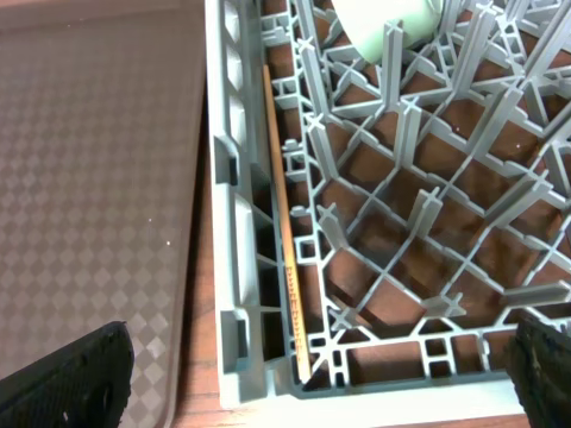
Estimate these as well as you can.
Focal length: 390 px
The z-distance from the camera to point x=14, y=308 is 32.9 cm.
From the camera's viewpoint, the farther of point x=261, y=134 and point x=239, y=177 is point x=261, y=134.
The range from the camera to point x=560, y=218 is 25.4 cm.
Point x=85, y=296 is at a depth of 31.8 cm.
